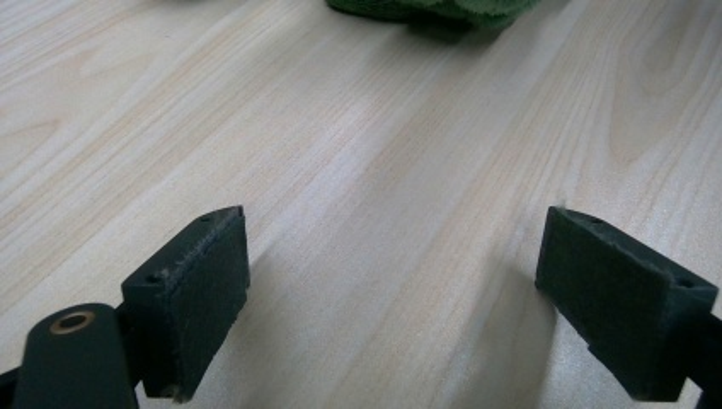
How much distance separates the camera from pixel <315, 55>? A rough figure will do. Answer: 15 centimeters
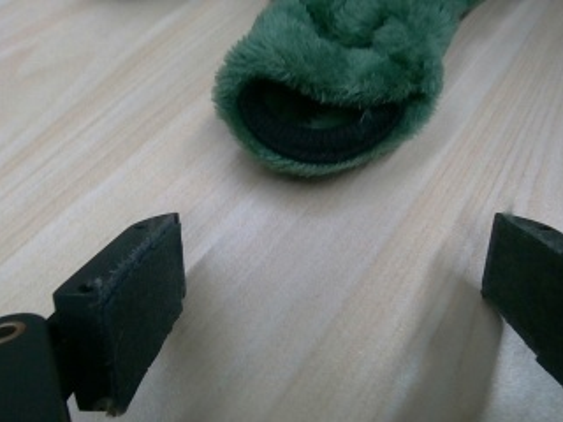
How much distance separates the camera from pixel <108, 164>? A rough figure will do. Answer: 13 centimeters
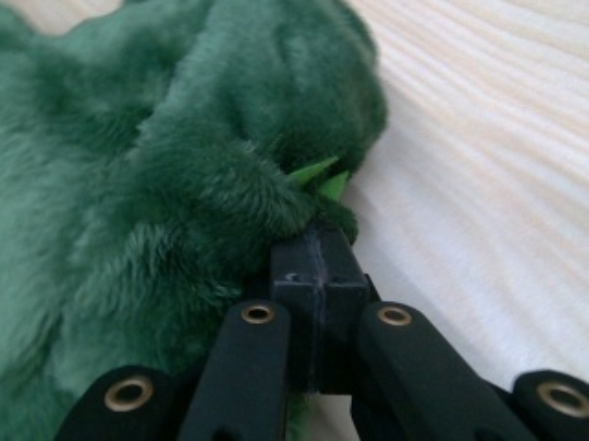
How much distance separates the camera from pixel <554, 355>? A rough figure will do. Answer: 11 centimeters
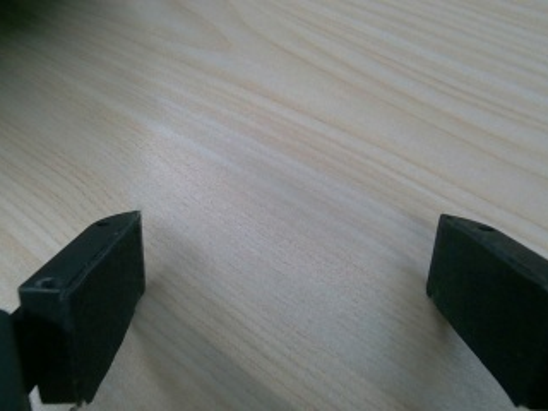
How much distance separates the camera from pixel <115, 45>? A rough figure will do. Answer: 15 centimeters
